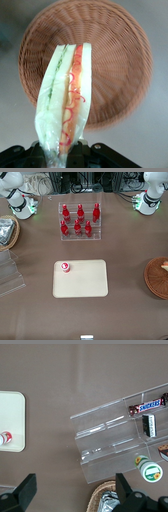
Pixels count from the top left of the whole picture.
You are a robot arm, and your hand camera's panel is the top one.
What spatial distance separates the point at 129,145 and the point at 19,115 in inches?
13.22

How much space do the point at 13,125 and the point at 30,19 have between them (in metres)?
0.313

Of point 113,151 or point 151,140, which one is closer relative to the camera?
point 113,151

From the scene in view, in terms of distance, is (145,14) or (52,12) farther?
(145,14)

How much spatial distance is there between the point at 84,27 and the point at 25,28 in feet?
0.494

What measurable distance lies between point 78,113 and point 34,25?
0.236 meters

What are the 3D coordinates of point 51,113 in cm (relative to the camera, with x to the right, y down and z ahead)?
(-2.7, 2.5, 11.3)

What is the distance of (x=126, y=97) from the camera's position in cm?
32.4

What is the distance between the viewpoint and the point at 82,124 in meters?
0.116

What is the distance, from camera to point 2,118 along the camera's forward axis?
16.33 inches

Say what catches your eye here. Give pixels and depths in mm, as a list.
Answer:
- empty basket (115, 63): 327 mm
- sandwich (67, 101): 121 mm

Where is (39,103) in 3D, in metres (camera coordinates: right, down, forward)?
(-0.040, 0.018, 0.119)

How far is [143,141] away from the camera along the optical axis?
0.379 metres

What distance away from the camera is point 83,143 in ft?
0.392

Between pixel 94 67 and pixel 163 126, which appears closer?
pixel 94 67

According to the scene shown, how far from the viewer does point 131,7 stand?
0.993 ft

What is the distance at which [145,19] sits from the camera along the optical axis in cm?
30.6

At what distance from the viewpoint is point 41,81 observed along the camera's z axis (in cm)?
34.7
